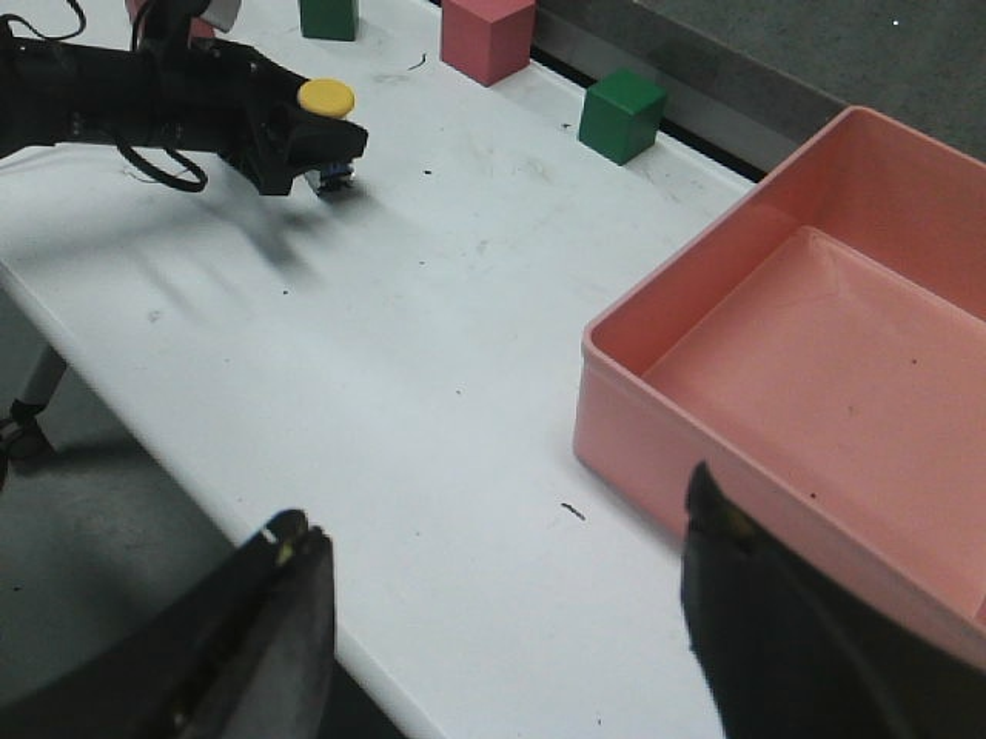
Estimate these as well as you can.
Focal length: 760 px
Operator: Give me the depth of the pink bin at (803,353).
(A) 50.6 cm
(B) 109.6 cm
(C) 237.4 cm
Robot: (A) 50.6 cm
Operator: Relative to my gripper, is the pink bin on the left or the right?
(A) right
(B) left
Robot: (A) right
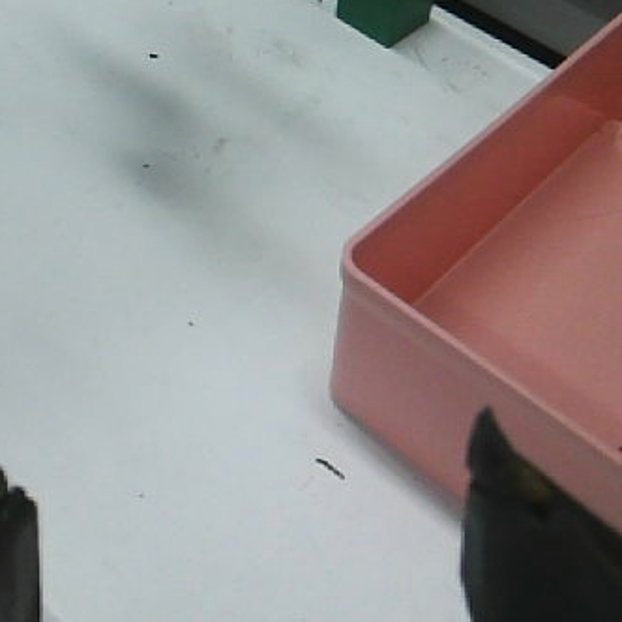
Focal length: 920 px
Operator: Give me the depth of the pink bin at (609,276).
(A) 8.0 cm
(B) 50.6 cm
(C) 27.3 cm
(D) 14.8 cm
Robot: (B) 50.6 cm
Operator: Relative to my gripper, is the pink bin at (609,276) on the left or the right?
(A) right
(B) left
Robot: (A) right
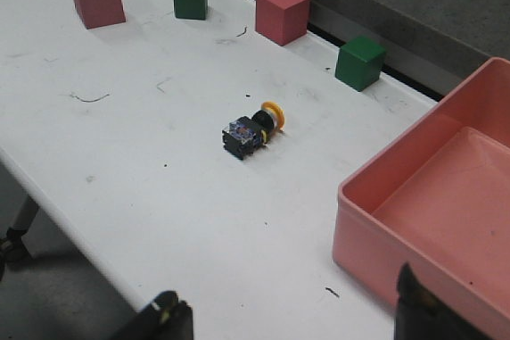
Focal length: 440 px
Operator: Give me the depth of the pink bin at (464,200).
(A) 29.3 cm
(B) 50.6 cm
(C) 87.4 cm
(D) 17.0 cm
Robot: (B) 50.6 cm
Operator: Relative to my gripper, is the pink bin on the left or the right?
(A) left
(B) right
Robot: (B) right
